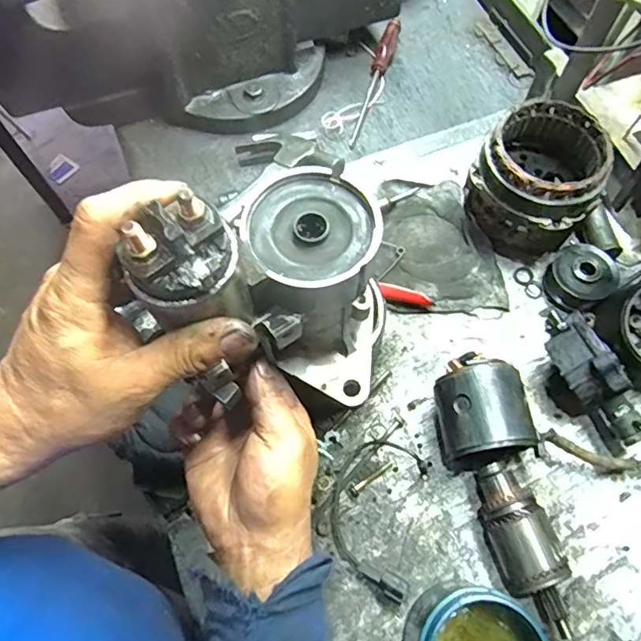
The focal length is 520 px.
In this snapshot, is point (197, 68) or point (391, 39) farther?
point (391, 39)

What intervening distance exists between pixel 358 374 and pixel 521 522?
0.633 ft

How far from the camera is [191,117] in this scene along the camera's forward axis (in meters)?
0.679

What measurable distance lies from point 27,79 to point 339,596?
2.073 feet

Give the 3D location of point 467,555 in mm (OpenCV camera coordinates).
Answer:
(132, 209, 472)

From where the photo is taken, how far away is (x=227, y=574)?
0.332 metres

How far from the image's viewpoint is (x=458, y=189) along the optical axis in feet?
2.027

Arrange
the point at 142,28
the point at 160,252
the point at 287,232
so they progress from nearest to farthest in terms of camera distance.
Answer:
the point at 160,252
the point at 287,232
the point at 142,28

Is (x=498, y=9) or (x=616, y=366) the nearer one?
(x=616, y=366)

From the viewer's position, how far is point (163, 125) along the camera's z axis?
0.688 meters

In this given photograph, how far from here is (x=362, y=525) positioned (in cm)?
48.4

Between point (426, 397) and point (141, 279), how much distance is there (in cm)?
36.3

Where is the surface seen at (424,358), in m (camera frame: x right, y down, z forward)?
(0.109, 0.040, 0.544)

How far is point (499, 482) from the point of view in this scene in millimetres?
457

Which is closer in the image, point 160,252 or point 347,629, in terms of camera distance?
point 160,252

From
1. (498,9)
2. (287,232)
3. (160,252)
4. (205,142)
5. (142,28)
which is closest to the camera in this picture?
(160,252)

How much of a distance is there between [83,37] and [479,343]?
0.550m

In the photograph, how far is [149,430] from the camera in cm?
48.4

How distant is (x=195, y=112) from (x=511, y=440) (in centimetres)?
54.7

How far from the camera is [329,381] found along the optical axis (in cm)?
38.6

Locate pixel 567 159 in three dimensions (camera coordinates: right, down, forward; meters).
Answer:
(0.272, -0.177, 0.556)

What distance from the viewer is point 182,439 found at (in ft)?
1.160

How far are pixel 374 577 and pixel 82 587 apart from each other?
234 millimetres
